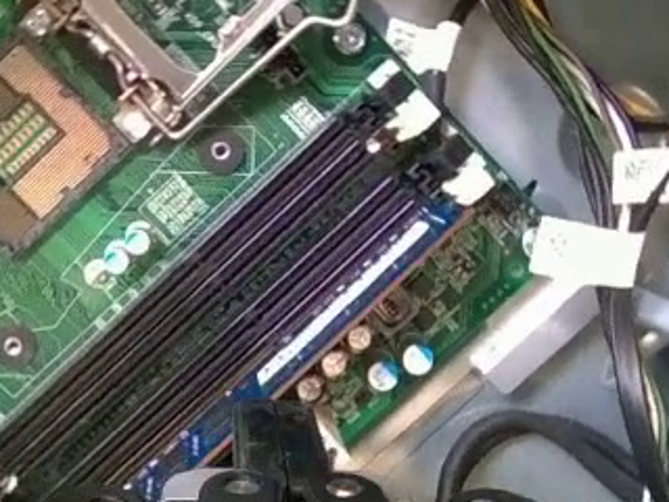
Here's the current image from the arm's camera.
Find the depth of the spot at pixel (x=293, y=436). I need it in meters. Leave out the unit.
0.147

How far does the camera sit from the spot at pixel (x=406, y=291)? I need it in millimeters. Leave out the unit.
223

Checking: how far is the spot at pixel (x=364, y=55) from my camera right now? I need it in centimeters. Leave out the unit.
21.1

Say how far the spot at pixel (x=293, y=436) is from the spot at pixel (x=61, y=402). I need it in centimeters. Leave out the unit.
8.9

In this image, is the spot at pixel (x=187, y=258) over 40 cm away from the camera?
no

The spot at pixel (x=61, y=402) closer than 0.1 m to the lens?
no

